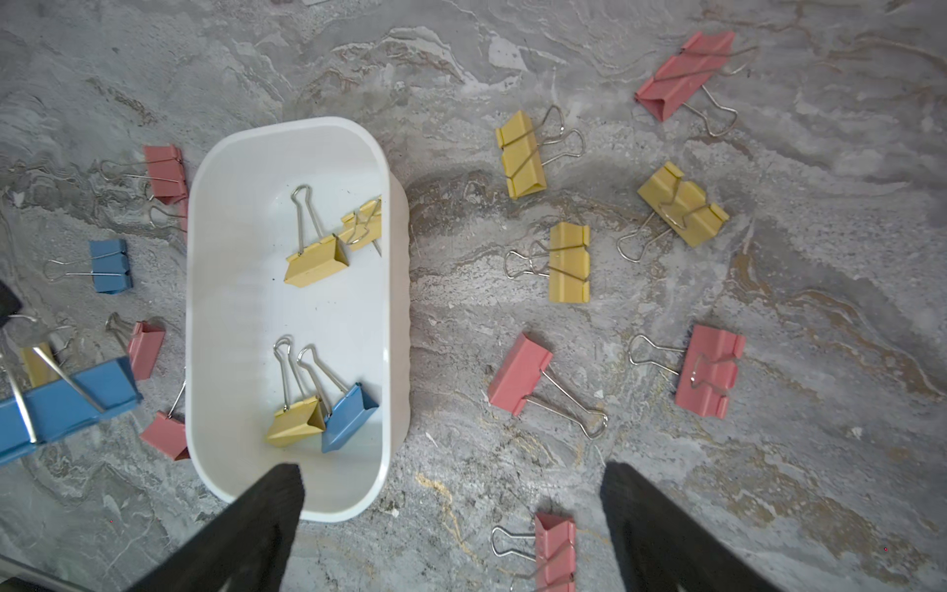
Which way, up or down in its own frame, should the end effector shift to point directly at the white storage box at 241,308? down
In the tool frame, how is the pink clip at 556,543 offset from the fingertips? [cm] right 6.8 centimeters, down 15.6 centimeters and forward 6.8 centimeters
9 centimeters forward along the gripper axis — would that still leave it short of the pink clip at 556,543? no
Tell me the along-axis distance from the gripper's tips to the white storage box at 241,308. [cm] 18.1 centimeters
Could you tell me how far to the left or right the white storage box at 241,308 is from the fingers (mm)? left 182 millimeters
